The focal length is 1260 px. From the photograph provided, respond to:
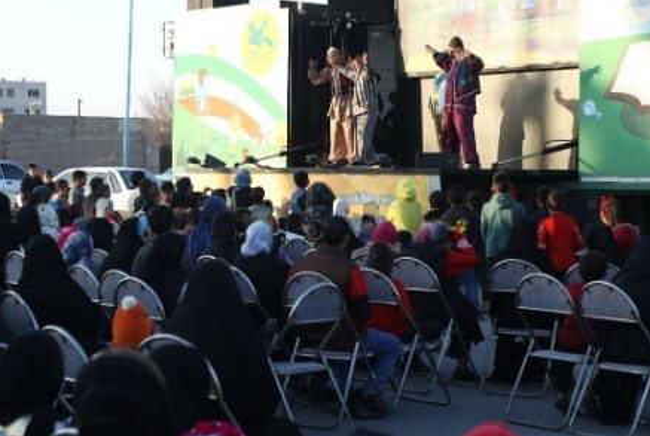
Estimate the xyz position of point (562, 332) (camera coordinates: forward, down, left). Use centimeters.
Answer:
(824, 73, -152)

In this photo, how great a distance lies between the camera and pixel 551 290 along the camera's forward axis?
312 inches

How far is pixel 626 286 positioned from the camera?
7553mm

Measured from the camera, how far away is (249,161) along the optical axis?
68.2 ft

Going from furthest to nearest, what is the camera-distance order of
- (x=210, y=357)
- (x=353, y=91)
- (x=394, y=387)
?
(x=353, y=91), (x=394, y=387), (x=210, y=357)

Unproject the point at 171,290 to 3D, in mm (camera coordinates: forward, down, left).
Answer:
(8586, 499, 1047)

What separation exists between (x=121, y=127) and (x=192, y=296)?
195 ft

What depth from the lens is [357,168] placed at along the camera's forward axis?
17.9m

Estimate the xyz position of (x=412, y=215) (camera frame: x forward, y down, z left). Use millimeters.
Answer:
(11878, -29, -815)

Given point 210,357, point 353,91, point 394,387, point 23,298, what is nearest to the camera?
point 210,357

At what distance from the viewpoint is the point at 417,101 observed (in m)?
21.2

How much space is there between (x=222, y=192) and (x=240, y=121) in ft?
16.0

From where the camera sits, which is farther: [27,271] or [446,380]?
[446,380]

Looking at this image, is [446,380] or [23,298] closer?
[23,298]

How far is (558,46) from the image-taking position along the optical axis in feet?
59.6

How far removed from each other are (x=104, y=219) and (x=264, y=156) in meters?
9.42

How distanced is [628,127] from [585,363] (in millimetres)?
8199

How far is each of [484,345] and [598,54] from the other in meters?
5.75

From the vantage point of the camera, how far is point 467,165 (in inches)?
707

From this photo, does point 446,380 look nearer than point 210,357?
No

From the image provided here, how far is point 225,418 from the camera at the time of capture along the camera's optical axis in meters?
5.16

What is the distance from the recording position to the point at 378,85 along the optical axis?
21.6 meters

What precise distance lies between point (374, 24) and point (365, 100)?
245 cm
